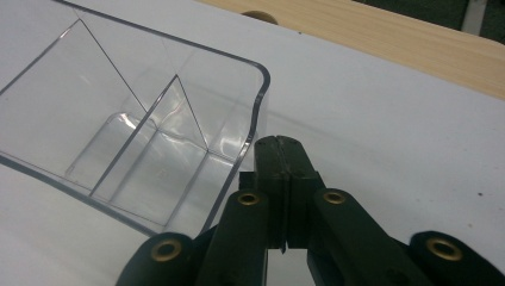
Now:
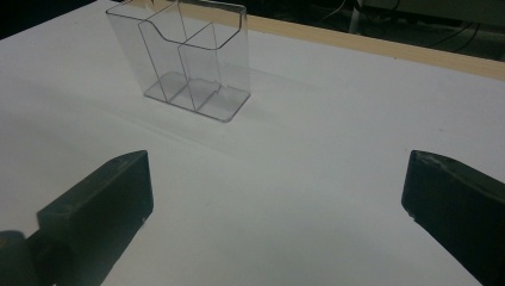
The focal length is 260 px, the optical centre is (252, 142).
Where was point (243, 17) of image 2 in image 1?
moved
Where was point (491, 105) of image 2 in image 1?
[405, 126]
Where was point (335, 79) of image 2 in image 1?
[194, 74]
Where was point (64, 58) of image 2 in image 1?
out of view
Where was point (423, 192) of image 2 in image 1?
on the gripper
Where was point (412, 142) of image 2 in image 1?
hidden
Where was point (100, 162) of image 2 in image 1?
out of view
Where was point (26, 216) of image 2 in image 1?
out of view
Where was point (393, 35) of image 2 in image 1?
out of view
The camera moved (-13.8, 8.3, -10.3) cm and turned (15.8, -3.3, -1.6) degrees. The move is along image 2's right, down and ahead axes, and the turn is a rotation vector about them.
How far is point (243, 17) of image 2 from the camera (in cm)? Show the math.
Same point in image 1: it moved, so can't triangulate
Depth ≈ 23.8 cm
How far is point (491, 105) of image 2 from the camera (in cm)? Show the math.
Same point in image 1: (405, 126)
Lens distortion: small
Without the rotation = (405, 126) rotated by (-15.8, 3.3, 1.6) degrees = (429, 204)
Parallax in y = 204 - 105 = 99 px
Pixels from centre = 204 - 142 = 62 px
Depth = (focal length * move down - pixels from centre * move ahead) / parallax = (260 * 8.3 - 62 * (-10.3)) / 99 = (2158 - (-638.6)) / 99 = 2796.6 / 99 = 28.2 cm
